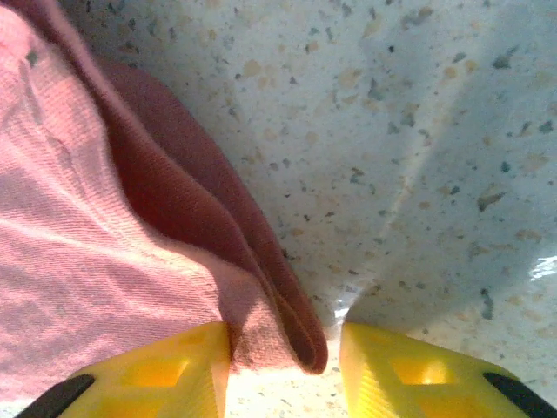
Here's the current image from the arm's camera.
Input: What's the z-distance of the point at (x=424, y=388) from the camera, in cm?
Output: About 5.9 cm.
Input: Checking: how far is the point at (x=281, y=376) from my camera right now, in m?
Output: About 0.094 m.
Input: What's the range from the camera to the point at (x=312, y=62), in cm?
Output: About 7.0 cm.
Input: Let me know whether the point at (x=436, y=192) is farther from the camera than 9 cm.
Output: No.
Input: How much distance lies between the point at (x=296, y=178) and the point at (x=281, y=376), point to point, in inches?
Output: About 2.2 in.
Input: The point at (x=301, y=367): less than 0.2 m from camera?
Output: Yes.
